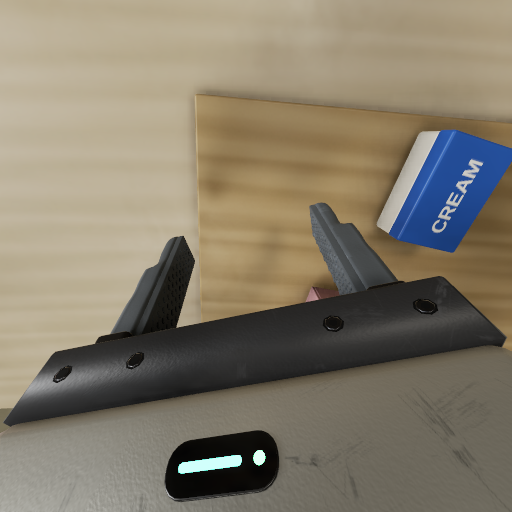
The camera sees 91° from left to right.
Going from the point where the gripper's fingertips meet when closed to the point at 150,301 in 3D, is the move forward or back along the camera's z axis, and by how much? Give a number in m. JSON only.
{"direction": "back", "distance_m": 0.048}

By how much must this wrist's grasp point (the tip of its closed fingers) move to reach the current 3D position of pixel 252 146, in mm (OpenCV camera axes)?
(2, -69, 36)

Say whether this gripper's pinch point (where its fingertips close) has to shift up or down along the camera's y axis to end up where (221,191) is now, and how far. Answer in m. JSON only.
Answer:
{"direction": "up", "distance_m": 0.039}

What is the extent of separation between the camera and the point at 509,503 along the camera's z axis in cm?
3.1

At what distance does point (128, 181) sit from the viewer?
200mm

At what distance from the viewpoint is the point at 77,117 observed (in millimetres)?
179

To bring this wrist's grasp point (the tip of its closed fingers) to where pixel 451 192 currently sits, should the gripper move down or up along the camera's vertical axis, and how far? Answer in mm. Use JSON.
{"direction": "up", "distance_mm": 32}

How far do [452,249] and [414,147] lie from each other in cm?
8.6

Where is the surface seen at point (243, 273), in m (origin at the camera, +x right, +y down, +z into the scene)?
(-0.012, 0.016, 0.234)

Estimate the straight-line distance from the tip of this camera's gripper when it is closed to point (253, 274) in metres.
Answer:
0.089

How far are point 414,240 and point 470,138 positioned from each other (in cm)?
7.3

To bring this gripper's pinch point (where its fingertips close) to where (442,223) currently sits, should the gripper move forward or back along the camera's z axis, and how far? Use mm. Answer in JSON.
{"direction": "forward", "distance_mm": 35}

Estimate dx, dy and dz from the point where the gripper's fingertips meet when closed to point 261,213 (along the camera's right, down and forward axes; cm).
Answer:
(0.9, -2.3, 5.8)

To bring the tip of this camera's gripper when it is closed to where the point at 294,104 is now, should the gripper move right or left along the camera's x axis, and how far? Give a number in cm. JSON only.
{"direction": "right", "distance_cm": 3.2}

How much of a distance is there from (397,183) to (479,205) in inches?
2.25

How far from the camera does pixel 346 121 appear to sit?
0.185 metres

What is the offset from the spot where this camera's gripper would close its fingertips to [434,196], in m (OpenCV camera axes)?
(0.131, -0.029, 0.025)

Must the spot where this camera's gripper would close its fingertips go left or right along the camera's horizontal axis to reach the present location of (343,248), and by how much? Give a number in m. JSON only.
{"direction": "right", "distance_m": 0.040}

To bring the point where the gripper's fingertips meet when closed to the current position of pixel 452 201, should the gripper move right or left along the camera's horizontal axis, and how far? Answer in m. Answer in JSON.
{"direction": "right", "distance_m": 0.146}

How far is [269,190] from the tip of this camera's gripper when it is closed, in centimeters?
6.7
